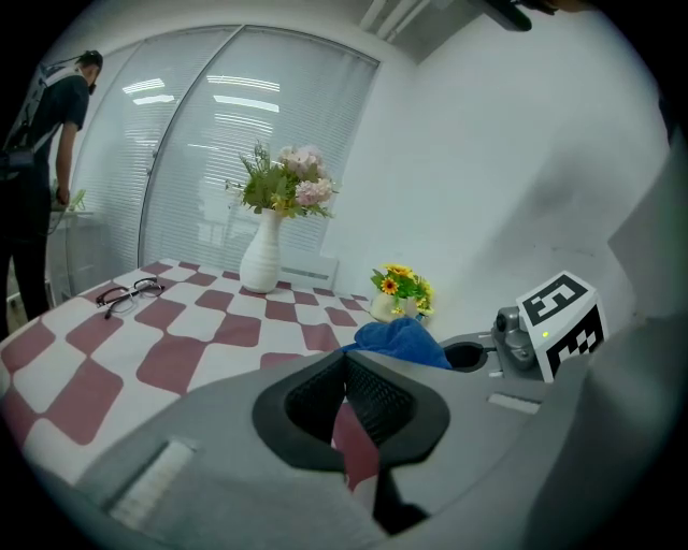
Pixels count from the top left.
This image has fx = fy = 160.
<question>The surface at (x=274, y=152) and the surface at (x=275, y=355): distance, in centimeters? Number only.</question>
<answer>95.0</answer>
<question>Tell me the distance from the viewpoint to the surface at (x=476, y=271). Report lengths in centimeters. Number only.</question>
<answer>36.8</answer>
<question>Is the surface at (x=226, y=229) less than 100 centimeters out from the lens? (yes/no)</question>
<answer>yes</answer>
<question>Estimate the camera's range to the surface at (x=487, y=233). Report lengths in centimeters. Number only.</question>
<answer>35.2</answer>
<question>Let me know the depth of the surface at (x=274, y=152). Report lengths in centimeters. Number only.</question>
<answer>70.3</answer>
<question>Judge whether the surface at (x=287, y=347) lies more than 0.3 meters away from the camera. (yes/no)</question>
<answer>no</answer>
